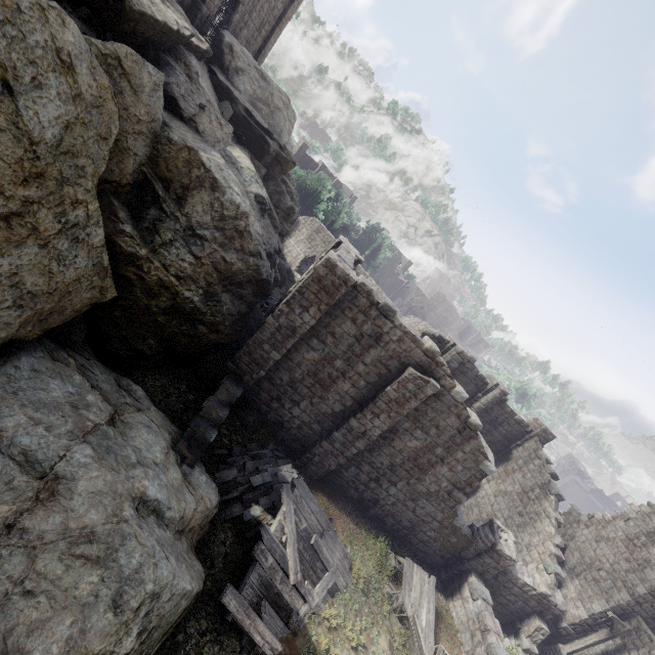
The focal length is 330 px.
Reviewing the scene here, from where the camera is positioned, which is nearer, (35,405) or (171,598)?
(171,598)

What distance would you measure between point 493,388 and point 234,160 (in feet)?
67.9

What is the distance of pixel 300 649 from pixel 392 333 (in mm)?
9453

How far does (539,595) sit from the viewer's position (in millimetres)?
15797

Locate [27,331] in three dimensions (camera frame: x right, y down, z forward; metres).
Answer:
(-6.34, 0.08, 6.91)

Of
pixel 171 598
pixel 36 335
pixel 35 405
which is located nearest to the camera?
pixel 171 598

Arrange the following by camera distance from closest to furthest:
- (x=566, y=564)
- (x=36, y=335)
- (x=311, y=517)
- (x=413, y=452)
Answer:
1. (x=36, y=335)
2. (x=311, y=517)
3. (x=413, y=452)
4. (x=566, y=564)

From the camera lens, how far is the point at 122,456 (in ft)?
23.8

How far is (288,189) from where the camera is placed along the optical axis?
21.3 metres

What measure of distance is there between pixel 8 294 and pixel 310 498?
31.8 ft

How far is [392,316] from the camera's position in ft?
38.3

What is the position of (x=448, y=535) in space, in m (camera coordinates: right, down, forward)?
(5.62, 9.65, 15.18)

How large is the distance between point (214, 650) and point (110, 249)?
9817 mm

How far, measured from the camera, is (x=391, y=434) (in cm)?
1352

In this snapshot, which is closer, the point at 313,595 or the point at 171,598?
the point at 171,598

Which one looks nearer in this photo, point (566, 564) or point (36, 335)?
point (36, 335)

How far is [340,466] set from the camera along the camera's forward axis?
14.3m

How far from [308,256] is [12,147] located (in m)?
31.5

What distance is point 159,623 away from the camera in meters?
6.04

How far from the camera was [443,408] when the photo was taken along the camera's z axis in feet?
42.2

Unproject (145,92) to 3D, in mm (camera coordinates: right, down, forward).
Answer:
(-4754, -6147, 8570)

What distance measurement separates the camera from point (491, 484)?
23.1 metres

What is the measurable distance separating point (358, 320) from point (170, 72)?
34.8ft
